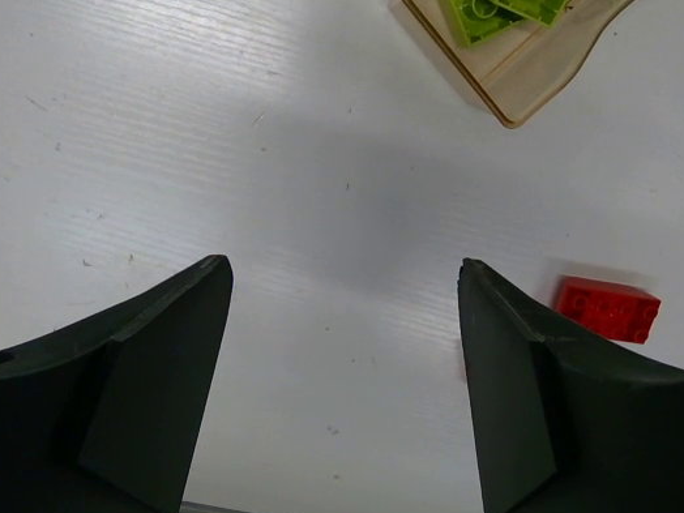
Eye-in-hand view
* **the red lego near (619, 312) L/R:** Right.
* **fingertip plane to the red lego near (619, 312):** 7 cm.
